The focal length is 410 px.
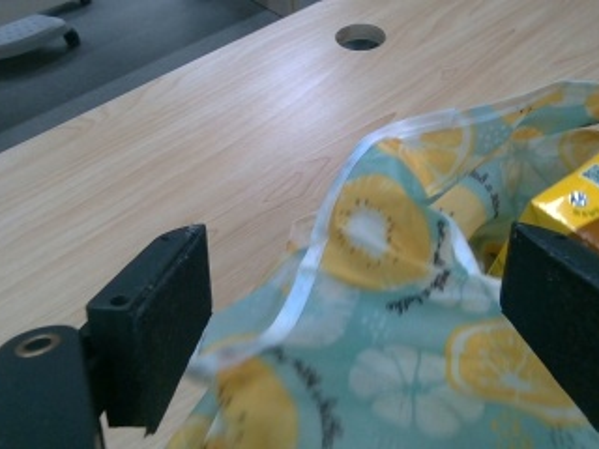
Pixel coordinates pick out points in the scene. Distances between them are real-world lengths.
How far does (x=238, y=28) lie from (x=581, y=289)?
1.686m

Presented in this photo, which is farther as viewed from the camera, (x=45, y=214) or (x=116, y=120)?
(x=116, y=120)

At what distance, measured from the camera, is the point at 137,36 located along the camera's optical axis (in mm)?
1566

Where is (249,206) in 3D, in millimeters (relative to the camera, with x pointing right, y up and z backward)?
(-34, 12, -283)

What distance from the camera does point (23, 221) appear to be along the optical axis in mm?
293

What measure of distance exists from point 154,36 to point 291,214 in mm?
1563

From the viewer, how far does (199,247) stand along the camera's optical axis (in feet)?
0.307

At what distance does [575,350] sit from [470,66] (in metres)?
0.343

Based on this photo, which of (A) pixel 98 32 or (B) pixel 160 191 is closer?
(B) pixel 160 191

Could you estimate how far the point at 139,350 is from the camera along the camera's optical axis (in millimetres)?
67

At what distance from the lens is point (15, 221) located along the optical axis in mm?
293

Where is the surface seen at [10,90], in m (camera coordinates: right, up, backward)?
(-0.998, 0.463, -1.427)

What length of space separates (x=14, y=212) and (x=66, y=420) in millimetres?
309

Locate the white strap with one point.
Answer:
[319,253]

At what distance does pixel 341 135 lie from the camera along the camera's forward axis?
1.042 feet

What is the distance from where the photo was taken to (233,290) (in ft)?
0.806

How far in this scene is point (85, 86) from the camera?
55.10 inches

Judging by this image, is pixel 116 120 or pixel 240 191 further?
pixel 116 120
